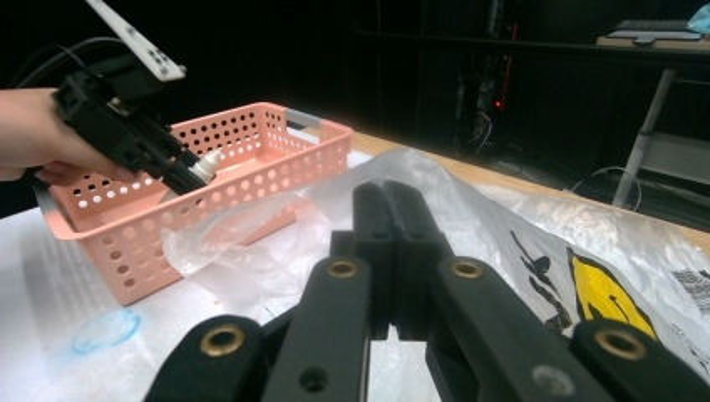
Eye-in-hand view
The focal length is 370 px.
When the spot at <354, 22> and the spot at <211, 141> are compared by distance to the camera, the closer is the spot at <211, 141>.
The spot at <153, 20> and the spot at <49, 166> differ in depth, and the closer of them is the spot at <49, 166>.
In terms of distance to the camera, between the spot at <89, 32> and the spot at <506, 109> the larger belongs to the spot at <506, 109>.
